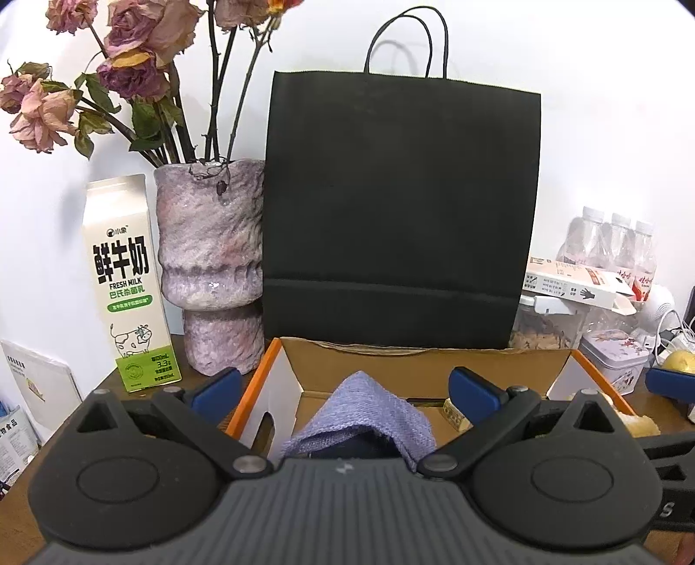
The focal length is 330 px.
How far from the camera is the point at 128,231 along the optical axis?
10.23 inches

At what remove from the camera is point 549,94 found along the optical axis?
30.9cm

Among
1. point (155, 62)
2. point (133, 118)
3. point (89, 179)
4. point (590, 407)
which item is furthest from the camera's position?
point (89, 179)

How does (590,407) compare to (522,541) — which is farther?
(590,407)

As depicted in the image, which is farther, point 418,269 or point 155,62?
point 418,269

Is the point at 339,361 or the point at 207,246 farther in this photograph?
the point at 339,361

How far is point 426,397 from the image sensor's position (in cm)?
32.7

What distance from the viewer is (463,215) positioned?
0.886ft

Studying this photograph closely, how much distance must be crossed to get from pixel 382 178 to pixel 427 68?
0.192 meters

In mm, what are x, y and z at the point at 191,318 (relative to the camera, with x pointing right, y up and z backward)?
(-171, -32, -331)

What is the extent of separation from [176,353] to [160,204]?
206 mm

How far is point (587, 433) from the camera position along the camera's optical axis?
5.6cm

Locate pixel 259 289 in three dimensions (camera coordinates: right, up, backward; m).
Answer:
(-0.087, 0.000, -0.324)

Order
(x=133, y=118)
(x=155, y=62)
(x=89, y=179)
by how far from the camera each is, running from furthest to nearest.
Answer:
(x=89, y=179)
(x=133, y=118)
(x=155, y=62)

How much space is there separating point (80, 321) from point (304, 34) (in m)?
0.636

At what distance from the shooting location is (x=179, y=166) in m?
0.254

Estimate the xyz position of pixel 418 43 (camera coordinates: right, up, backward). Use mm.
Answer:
(90, 304, -308)

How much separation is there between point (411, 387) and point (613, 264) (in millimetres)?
346

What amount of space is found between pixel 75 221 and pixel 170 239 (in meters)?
0.336

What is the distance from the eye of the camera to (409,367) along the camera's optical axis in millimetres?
313

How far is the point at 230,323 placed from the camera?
33.7 centimetres

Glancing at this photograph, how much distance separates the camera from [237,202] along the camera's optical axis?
287mm

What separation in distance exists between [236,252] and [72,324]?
1.667ft
